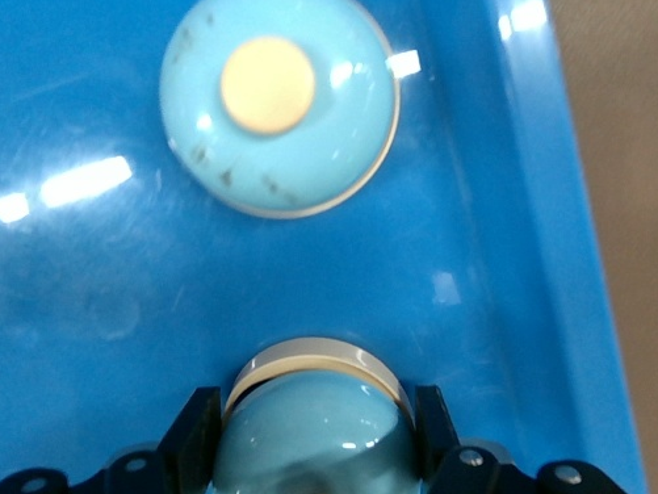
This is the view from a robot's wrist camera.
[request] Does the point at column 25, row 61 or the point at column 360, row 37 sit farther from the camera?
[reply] The point at column 25, row 61
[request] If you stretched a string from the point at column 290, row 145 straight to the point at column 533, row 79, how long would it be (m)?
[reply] Approximately 0.060 metres
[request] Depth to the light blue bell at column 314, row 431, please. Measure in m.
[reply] Approximately 0.128 metres
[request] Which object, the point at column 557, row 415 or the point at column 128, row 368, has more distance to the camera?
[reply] The point at column 128, row 368
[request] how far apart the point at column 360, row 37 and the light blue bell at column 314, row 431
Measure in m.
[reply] Approximately 0.096 metres
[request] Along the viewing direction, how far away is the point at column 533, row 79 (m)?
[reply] Approximately 0.117 metres
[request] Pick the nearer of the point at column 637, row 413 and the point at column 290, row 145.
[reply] The point at column 290, row 145
